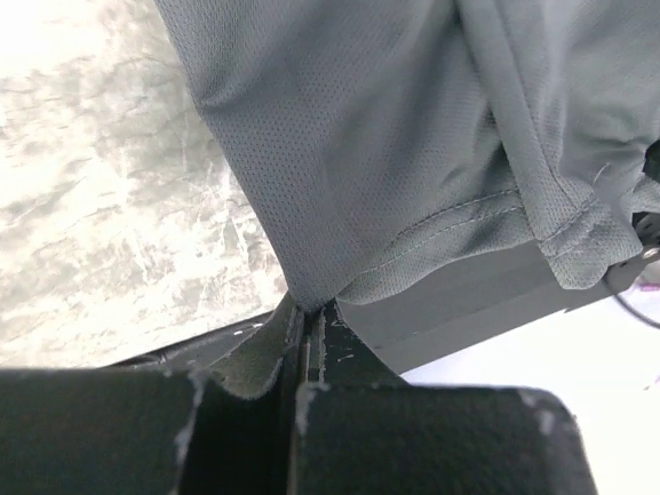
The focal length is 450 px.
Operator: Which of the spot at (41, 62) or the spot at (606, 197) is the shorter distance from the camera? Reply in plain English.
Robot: The spot at (41, 62), it seems.
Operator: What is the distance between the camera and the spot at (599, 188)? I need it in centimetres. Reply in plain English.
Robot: 15.2 cm.
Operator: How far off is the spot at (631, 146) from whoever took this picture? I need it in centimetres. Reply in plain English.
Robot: About 17.0 cm from the camera.
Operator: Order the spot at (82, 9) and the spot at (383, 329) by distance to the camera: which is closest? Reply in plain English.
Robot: Pretty sure it's the spot at (82, 9).
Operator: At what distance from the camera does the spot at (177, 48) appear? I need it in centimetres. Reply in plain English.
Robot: Depth: 12.5 cm.
